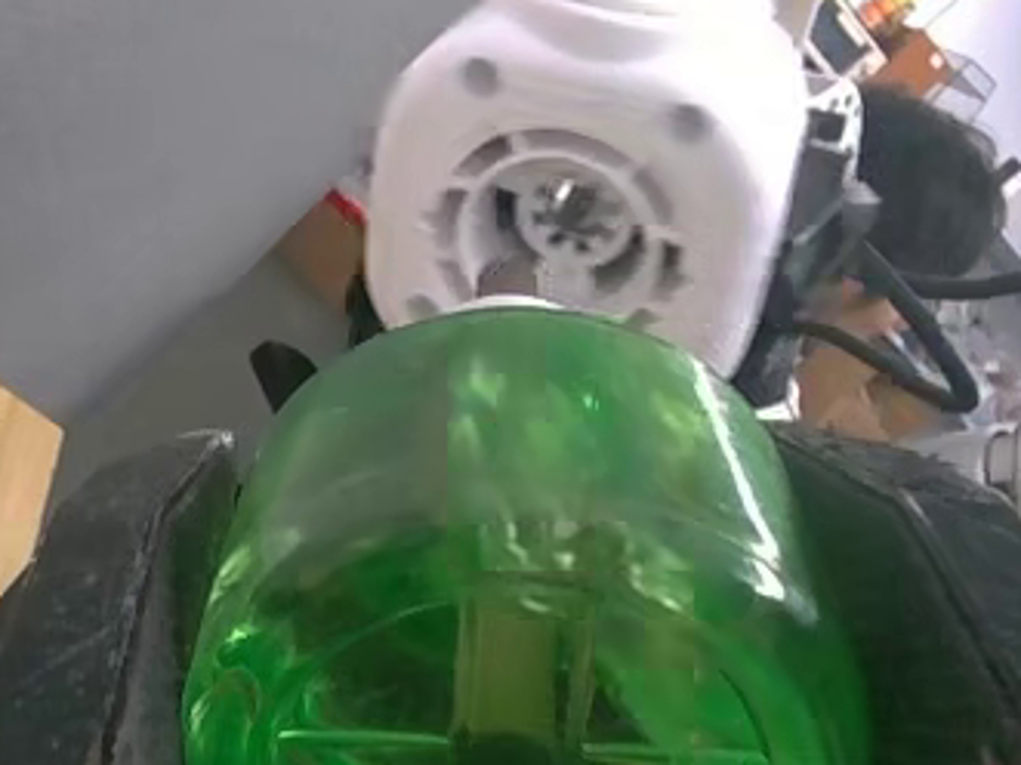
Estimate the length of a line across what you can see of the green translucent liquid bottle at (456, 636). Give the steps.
Physical span ≈ 4.2 cm
Edge pixels: (221, 572), (864, 747)
Span in the image = sqrt((864 - 221)^2 + (747 - 572)^2) = 666 px
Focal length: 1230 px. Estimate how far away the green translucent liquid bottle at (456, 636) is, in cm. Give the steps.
Distance from the camera = focal length * physical span / span in the image = 1230 * 4.2 / 666 = 7.8 cm
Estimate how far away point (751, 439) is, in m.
0.09
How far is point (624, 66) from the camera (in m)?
0.14
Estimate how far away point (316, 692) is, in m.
0.08
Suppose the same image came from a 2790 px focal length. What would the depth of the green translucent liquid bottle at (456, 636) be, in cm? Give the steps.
Distance from the camera = focal length * physical span / span in the image = 2790 * 4.2 / 666 = 17.6 cm
